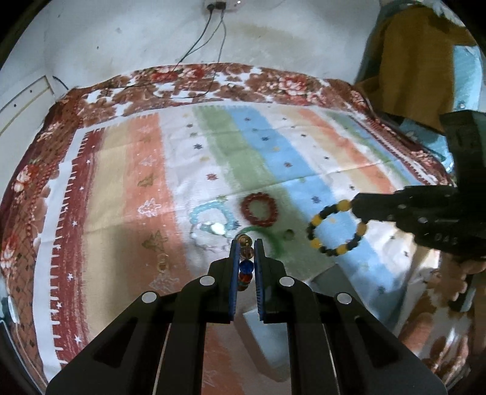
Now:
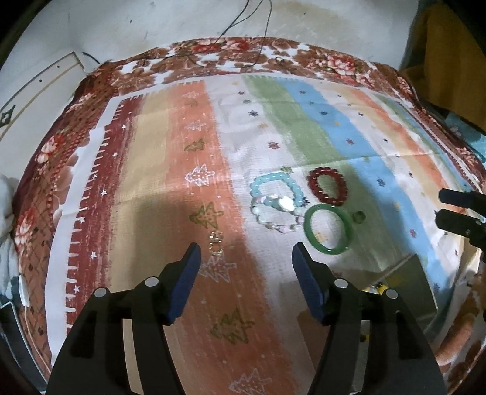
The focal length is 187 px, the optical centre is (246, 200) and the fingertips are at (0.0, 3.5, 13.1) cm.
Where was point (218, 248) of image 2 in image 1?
[165, 267]
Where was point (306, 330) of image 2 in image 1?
[239, 330]
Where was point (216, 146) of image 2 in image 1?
[163, 181]
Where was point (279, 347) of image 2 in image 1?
[218, 345]
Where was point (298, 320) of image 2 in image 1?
[232, 322]
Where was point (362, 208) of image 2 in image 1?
[292, 227]
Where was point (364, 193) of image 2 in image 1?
[295, 212]
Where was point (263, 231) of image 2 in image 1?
[199, 252]
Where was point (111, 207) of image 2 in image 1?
[82, 236]
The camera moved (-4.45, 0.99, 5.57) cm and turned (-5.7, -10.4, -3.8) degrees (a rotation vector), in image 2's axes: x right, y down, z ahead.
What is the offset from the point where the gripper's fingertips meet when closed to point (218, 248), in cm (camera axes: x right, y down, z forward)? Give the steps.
Match in image 1: (165, 267)
Lens distortion: too large to triangulate
Depth ≈ 20.8 cm
Right of the camera = (x − centre x) × depth / focal length = (218 − 246) × 20.8 / 187 = -3.1 cm
Down from the camera = (y − centre y) × depth / focal length = (248 − 200) × 20.8 / 187 = 5.3 cm
Offset = (right, down, depth) − fingertips = (-3.1, 5.3, 20.8) − (0.0, 3.5, 13.1) = (-3.1, 1.8, 7.7) cm
If I closed now, would that point be between the fingertips? no
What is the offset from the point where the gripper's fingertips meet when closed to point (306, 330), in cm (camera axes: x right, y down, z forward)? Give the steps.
Match in image 1: (239, 330)
Lens distortion: too large to triangulate
Depth ≈ 15.5 cm
Right of the camera ≈ 6.3 cm
Down from the camera ≈ 13.7 cm
Offset = (right, down, depth) − fingertips = (6.3, 13.7, 15.5) − (0.0, 3.5, 13.1) = (6.3, 10.2, 2.4) cm
If I closed now, would that point be between the fingertips? no
